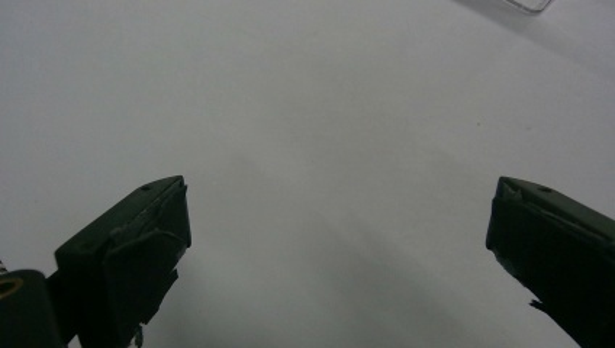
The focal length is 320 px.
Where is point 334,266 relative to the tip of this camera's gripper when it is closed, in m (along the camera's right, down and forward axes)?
(0.003, 0.034, 0.026)

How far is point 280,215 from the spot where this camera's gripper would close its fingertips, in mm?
43

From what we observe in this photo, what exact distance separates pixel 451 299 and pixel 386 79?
117mm

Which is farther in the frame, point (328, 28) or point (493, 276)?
point (328, 28)

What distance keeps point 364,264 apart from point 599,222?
0.286ft

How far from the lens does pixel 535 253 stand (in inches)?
2.94

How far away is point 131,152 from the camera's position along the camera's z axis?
0.527ft

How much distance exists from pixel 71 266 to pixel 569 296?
3.96 inches

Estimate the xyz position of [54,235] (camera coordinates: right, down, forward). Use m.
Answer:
(-0.117, 0.029, 0.144)

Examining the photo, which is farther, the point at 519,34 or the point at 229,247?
the point at 519,34

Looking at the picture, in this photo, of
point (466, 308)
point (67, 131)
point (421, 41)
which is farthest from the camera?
point (421, 41)

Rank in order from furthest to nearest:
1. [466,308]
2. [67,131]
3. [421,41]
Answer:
1. [421,41]
2. [67,131]
3. [466,308]

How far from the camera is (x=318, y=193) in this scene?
0.497 ft

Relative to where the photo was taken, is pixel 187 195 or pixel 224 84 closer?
pixel 187 195

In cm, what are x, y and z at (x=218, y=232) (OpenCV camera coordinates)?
(-4.1, 2.7, 14.5)

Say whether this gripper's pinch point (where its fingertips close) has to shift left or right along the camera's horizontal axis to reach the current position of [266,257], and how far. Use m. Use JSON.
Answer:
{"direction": "left", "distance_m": 0.027}

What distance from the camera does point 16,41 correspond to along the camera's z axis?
191 mm

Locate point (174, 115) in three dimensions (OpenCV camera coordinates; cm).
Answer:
(-7.1, -3.1, 16.9)

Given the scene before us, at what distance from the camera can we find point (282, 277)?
0.137 metres

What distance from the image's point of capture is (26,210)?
149mm

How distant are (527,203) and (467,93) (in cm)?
11.6

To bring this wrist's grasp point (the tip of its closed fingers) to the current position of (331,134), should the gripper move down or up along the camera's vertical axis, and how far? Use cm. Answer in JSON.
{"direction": "up", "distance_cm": 2.7}

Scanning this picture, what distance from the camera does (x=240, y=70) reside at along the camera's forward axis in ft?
0.593

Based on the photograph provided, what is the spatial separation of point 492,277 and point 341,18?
166 millimetres

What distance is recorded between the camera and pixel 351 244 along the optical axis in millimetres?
142

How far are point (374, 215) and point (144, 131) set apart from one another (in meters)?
0.126

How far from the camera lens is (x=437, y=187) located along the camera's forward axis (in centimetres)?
15.3
